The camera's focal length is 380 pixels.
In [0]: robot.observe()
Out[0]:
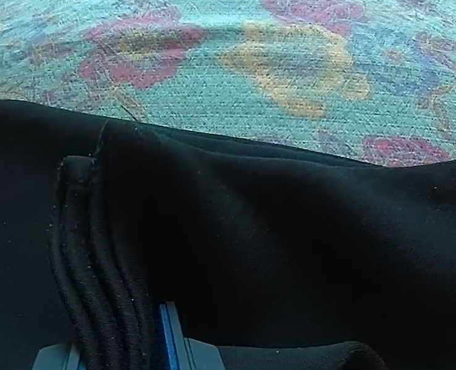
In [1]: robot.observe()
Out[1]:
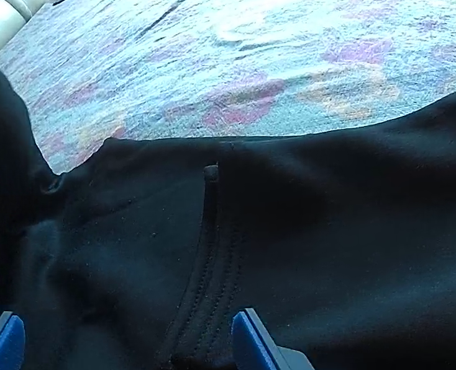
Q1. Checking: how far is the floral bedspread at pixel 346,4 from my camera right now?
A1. 0.405m

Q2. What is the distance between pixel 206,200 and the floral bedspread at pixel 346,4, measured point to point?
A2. 0.320m

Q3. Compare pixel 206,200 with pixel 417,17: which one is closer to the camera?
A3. pixel 206,200

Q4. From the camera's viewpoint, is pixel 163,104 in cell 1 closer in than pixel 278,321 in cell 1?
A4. no

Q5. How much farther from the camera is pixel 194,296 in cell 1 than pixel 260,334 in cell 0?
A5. 0.071m

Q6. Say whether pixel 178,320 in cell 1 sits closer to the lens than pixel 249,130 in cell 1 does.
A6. yes

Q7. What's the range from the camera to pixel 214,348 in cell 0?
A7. 0.094m

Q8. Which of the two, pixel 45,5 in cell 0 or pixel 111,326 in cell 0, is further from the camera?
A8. pixel 45,5 in cell 0

